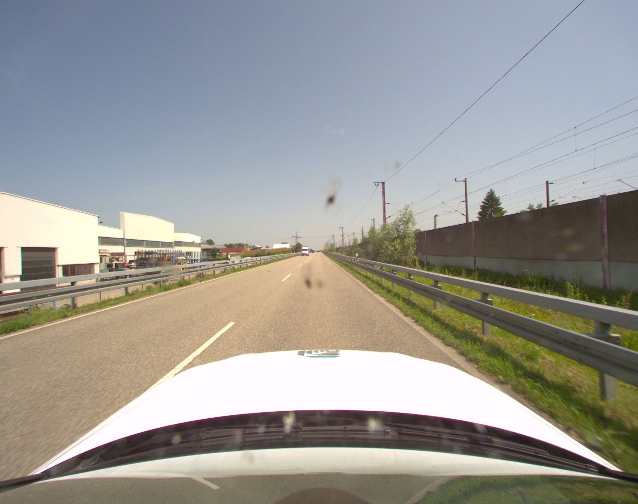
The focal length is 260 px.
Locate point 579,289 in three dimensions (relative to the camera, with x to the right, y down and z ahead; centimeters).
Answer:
(931, 133, 956)

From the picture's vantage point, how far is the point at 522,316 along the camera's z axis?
3.46 meters

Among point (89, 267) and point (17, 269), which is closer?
point (17, 269)

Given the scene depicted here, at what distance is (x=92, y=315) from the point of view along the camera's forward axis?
6294 mm

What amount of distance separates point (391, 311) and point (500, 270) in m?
11.4

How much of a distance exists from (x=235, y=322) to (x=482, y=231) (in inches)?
622

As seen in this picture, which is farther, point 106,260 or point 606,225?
point 106,260

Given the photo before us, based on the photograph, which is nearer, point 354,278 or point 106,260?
point 354,278

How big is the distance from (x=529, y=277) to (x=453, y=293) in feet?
29.0

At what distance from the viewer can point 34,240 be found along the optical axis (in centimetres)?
2462

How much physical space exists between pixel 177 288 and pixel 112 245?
160 ft

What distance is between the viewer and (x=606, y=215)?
29.9ft

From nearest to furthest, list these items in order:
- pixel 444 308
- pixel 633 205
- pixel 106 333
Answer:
pixel 106 333 < pixel 444 308 < pixel 633 205

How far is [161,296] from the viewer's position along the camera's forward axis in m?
8.45

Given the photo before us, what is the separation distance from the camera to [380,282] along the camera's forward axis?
11652mm

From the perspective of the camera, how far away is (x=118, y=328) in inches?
204

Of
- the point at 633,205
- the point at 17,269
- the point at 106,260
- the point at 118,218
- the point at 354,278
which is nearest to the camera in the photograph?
the point at 633,205

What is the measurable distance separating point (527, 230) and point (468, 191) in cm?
3013

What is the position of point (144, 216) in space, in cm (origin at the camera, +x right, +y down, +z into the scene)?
(-3866, -781, 5751)

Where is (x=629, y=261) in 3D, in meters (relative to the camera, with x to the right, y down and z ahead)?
(9.86, 0.31, 8.50)

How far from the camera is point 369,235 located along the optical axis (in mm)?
28860

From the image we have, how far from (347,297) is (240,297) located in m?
3.51

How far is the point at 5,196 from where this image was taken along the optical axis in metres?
22.3
